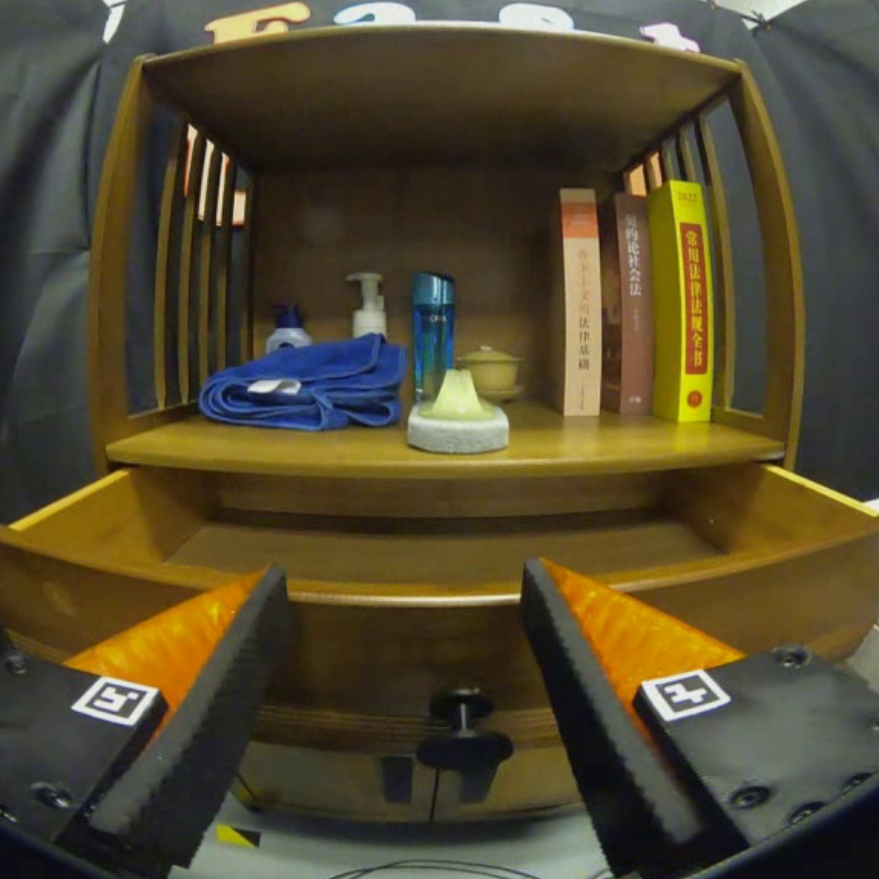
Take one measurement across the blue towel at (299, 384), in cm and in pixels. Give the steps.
Actual size ~ 20.1 cm
Edges: (202, 391), (402, 378)
Apparent size = sqrt((402 - 202)**2 + (391 - 378)**2) = 200 px
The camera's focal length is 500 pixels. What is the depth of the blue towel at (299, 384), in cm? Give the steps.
Distance = focal length * actual size / apparent size = 500 * 20.1 / 200 = 50.2 cm
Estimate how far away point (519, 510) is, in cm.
52.6
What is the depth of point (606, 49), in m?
0.331
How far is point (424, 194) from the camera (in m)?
0.704
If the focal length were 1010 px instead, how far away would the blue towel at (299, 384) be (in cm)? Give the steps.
Distance = focal length * actual size / apparent size = 1010 * 20.1 / 200 = 101.5 cm
